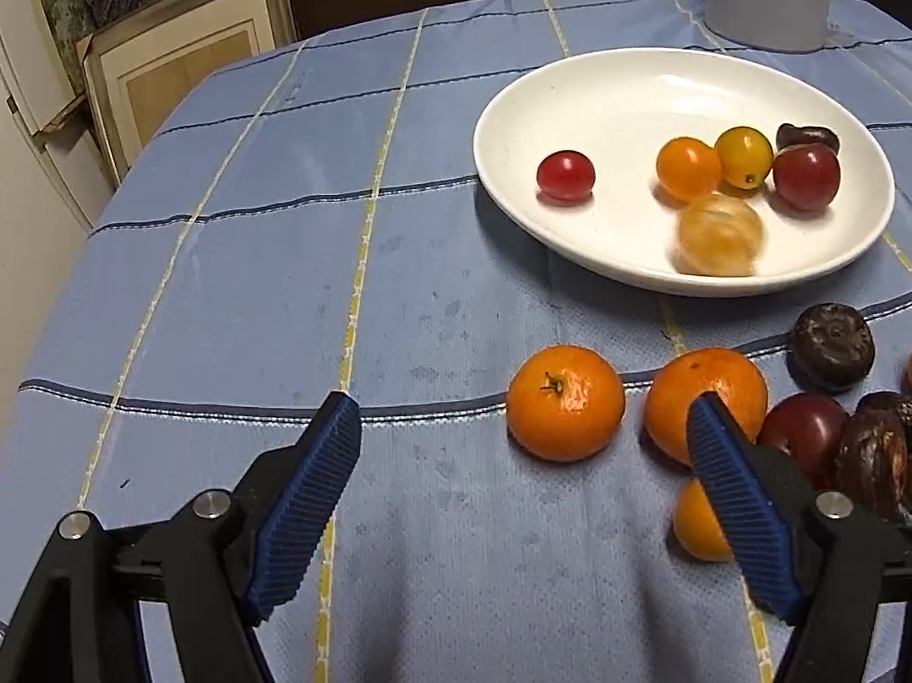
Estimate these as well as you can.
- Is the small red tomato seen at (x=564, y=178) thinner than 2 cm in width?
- no
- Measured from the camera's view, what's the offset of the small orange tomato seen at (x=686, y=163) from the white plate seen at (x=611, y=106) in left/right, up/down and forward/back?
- 2.4 cm to the right, then 6.0 cm down, then 9.4 cm back
